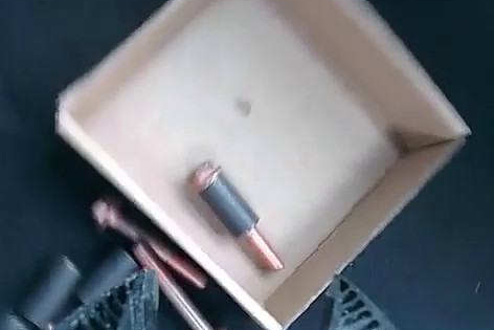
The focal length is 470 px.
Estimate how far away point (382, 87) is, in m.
0.269
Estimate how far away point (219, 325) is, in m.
0.280
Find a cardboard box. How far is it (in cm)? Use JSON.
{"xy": [266, 72], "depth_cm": 27.6}
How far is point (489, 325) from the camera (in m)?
0.308
